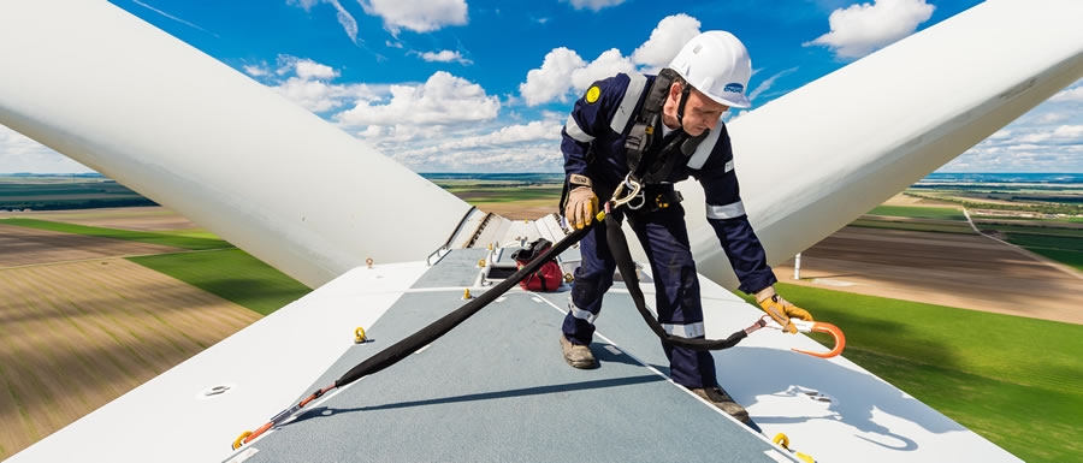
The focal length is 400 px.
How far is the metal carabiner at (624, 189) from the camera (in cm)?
238.6
